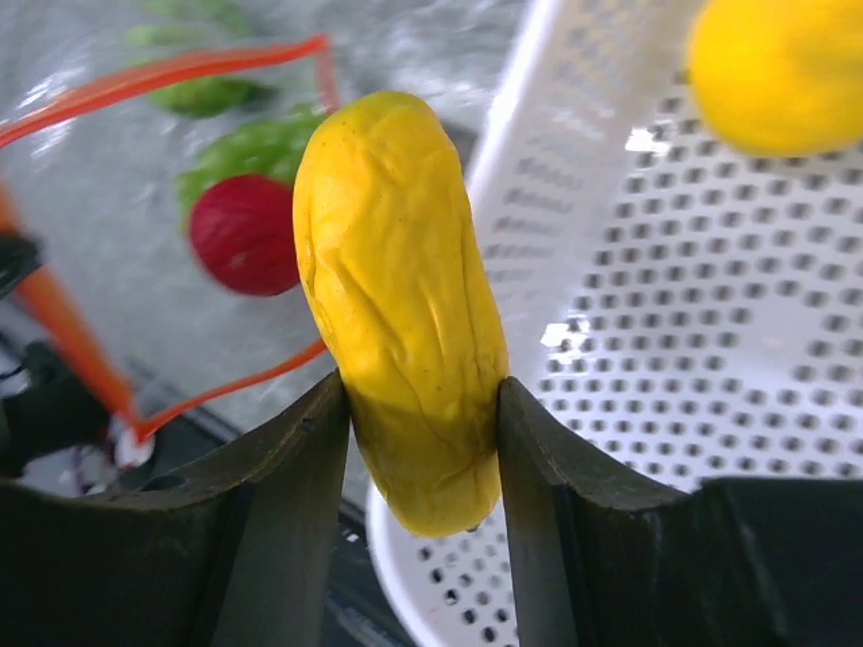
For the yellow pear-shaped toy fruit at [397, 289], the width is 43 mm.
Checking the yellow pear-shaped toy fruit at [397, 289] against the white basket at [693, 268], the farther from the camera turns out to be the white basket.
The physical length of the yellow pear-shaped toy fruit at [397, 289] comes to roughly 114 mm.
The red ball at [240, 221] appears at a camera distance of 269 mm.
